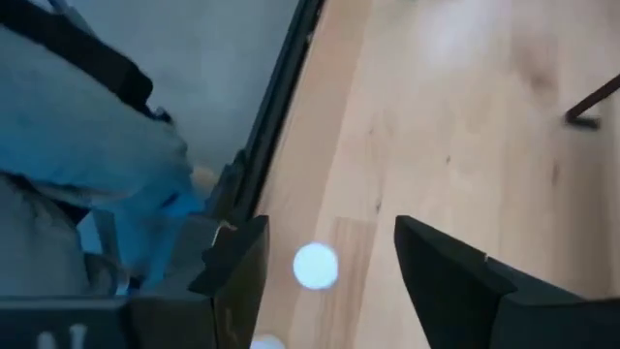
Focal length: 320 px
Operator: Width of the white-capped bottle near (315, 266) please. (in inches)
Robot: 1.1 inches
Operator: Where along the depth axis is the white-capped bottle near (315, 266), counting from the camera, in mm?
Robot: 185 millimetres
